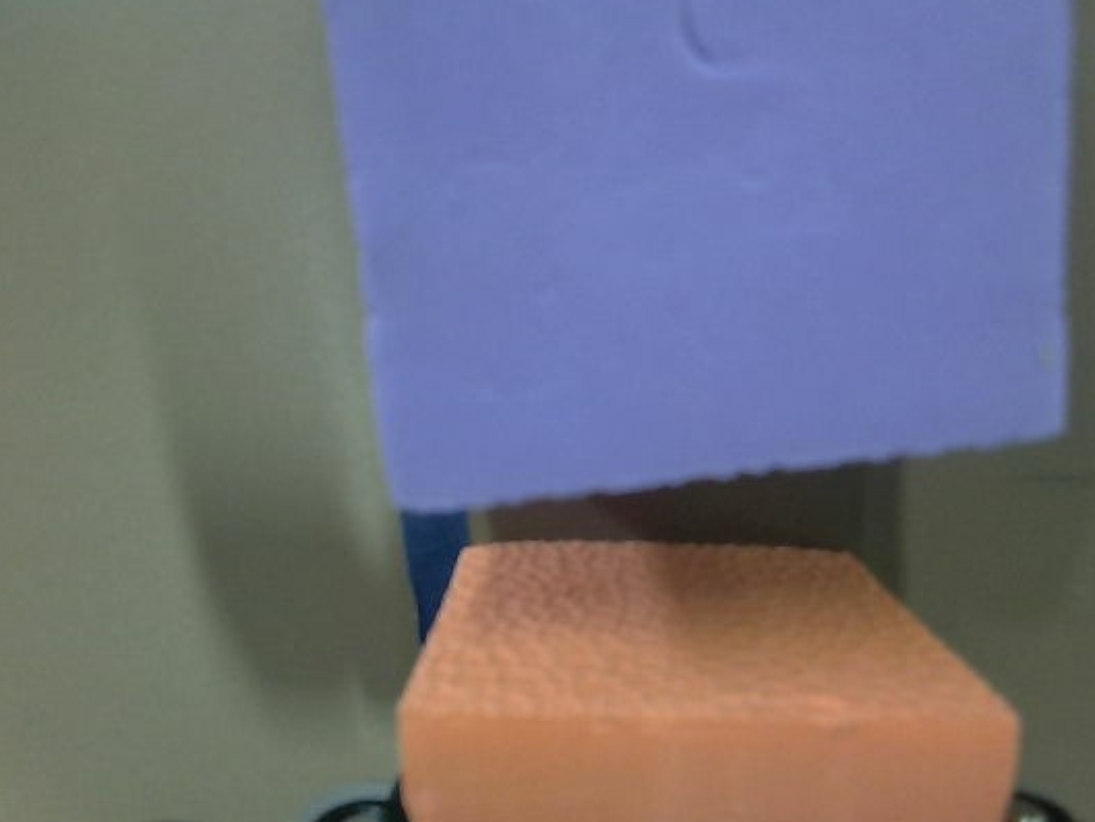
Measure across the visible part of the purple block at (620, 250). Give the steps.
Physical span ≈ 5.8 cm
Edges: (361, 250), (1062, 250)
Span in pixels = 1062 - 361 = 701 px
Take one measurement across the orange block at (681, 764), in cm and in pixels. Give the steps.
Physical span ≈ 6.1 cm
Edges: (404, 764), (1015, 764)
Span in pixels = 1015 - 404 = 611 px
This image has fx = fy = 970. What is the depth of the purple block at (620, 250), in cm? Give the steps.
Depth = focal length · physical span / span in pixels = 970 · 5.8 / 701 = 8.0 cm
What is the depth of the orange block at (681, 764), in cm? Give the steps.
Depth = focal length · physical span / span in pixels = 970 · 6.1 / 611 = 9.7 cm
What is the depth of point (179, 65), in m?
0.13
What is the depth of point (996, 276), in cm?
8.1
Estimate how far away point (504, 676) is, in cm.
10.4
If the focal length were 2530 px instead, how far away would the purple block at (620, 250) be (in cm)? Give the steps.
Depth = focal length · physical span / span in pixels = 2530 · 5.8 / 701 = 20.9 cm
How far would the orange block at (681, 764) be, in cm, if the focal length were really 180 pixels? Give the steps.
Depth = focal length · physical span / span in pixels = 180 · 6.1 / 611 = 1.8 cm
